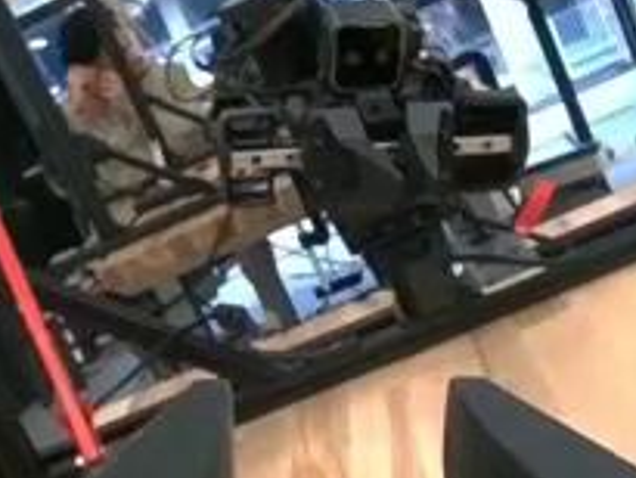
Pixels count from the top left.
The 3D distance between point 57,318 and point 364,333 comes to 26 cm.
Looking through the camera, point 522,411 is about 10 cm away.
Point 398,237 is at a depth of 75 cm.
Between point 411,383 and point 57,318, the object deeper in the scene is point 57,318.
